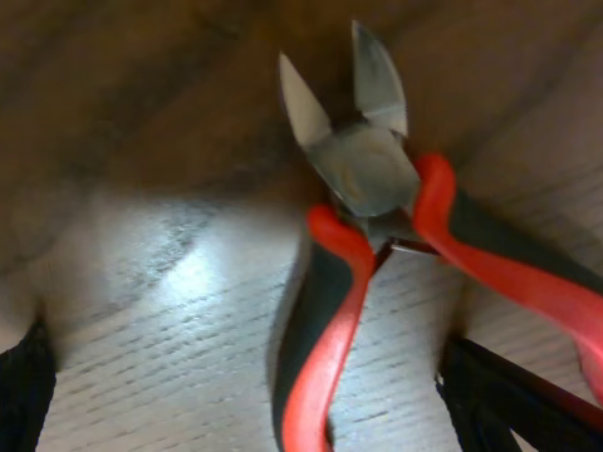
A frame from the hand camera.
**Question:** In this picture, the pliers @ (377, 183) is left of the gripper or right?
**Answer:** Right

